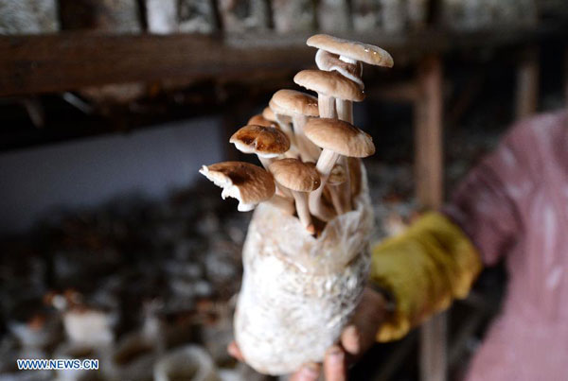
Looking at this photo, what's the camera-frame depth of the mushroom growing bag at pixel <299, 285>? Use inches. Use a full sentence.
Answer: In camera coordinates, the mushroom growing bag at pixel <299, 285> has a depth of 17.3 in.
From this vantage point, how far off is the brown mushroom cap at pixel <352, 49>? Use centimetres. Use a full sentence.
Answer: In camera coordinates, the brown mushroom cap at pixel <352, 49> has a depth of 34.7 cm.
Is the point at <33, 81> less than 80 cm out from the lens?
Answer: yep
